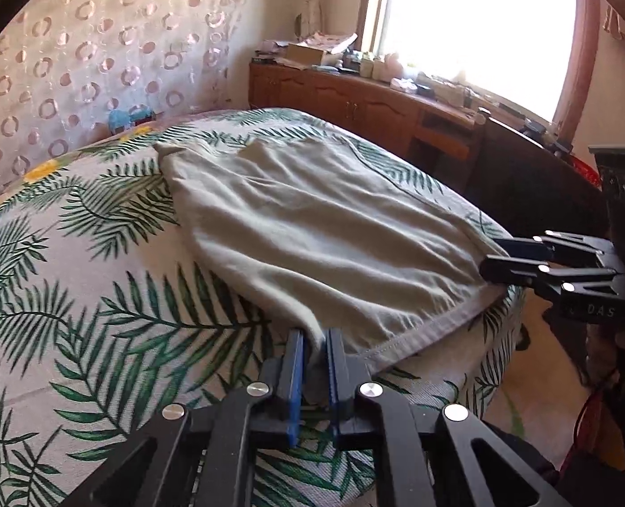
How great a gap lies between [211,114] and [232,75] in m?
0.86

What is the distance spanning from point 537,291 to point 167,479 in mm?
214

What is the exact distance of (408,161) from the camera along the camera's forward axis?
132.0cm

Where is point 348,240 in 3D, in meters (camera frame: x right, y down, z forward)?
(0.025, -0.009, 0.187)

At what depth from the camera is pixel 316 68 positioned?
4.806 feet

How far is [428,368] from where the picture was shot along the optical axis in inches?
5.18

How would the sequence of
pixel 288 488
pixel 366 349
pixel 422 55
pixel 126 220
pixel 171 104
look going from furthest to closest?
pixel 171 104 > pixel 422 55 > pixel 126 220 > pixel 366 349 > pixel 288 488

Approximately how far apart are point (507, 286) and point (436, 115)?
1.18m

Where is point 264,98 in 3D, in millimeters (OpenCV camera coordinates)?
(-368, -1208, 1874)

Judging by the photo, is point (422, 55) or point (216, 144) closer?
point (216, 144)

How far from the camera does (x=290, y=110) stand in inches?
18.13

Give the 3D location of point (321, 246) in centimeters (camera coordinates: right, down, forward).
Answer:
(0.6, -0.5, 17.9)

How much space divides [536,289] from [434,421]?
0.474 ft

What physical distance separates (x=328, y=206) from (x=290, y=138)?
179mm

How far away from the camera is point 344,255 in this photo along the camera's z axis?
0.18m

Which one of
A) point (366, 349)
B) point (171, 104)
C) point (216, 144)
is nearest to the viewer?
point (366, 349)

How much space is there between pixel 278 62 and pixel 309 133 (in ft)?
5.87

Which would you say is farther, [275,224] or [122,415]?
[275,224]

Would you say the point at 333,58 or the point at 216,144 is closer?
the point at 216,144

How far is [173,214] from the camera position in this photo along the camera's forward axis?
0.20 meters

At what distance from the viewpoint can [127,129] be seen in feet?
4.52

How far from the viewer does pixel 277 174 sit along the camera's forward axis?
0.24 meters

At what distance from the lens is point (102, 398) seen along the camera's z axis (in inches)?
3.63
